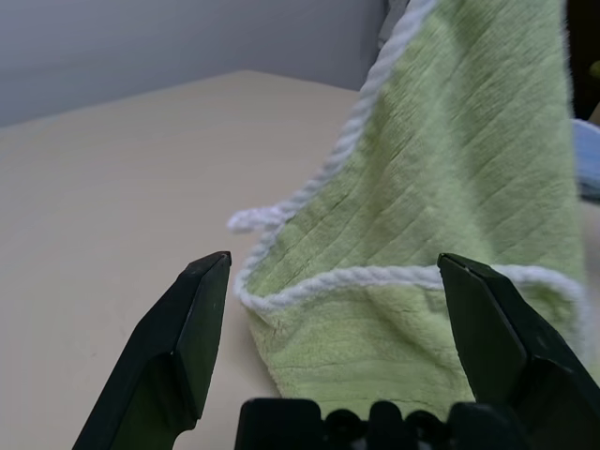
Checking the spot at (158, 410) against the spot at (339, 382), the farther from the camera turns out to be the spot at (339, 382).
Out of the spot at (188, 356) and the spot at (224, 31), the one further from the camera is the spot at (224, 31).
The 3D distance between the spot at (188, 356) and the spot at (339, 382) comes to 0.167 metres.
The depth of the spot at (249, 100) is 0.826 metres.
